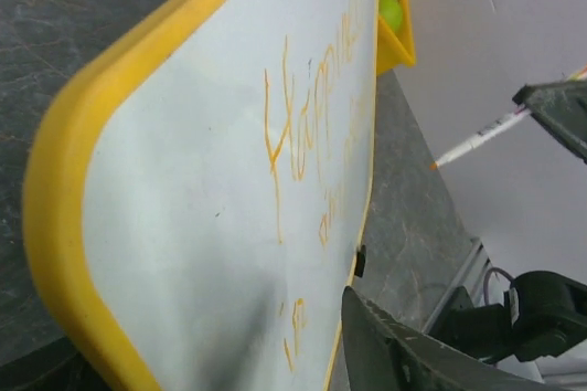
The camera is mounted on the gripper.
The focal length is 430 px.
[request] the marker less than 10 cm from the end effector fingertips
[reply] No.
